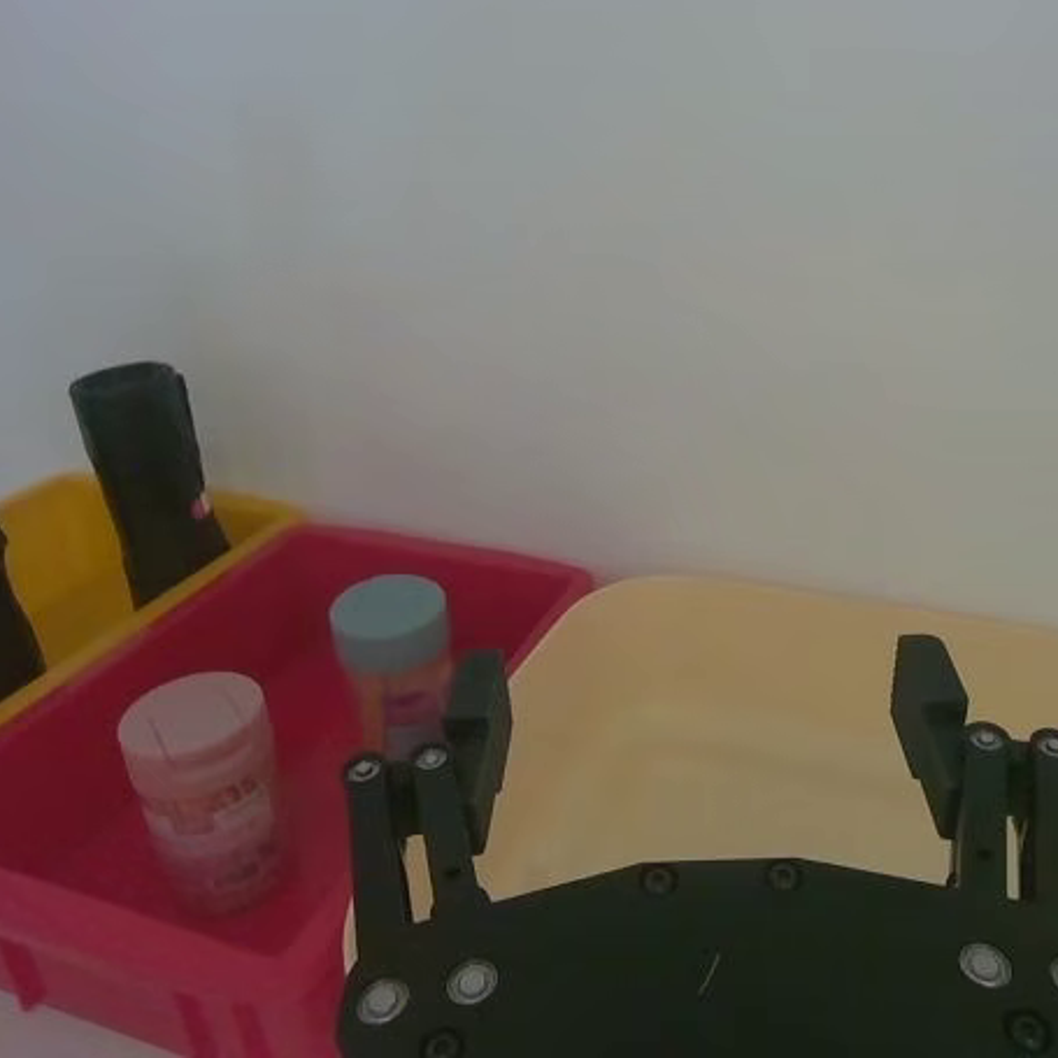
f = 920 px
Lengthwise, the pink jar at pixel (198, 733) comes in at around 8.9 cm.
